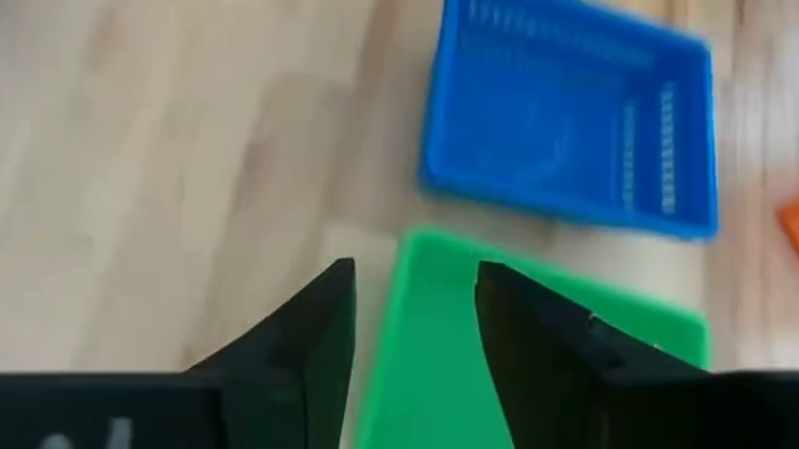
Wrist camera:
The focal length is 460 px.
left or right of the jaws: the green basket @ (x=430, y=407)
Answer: right
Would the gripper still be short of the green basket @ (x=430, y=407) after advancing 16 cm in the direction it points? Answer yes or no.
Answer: no
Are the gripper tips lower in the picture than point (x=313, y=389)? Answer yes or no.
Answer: no
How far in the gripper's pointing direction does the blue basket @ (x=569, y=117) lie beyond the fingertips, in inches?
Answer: ~7.8 in
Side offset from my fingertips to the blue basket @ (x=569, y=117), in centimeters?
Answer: 11.0 cm right
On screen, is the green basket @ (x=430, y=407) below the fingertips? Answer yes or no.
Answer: yes
